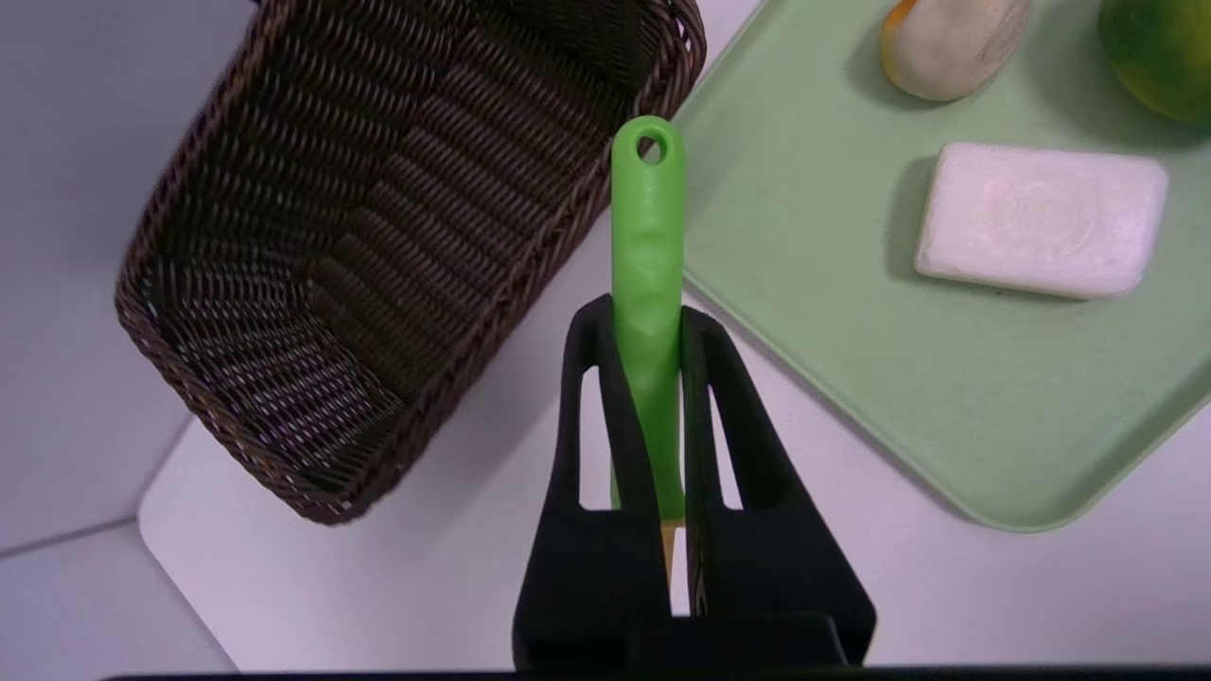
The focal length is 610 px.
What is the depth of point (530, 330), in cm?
37.3
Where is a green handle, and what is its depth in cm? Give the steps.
Pixel: (649, 183)
Edge pixels: (614, 318), (679, 318)
Apparent span = 679 − 614 = 65 px
Real span ≈ 1.4 cm
Depth = focal length × real span ÷ apparent span = 610 × 1.4 ÷ 65 = 13.1 cm
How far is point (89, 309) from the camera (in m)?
0.338
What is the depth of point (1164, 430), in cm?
26.2
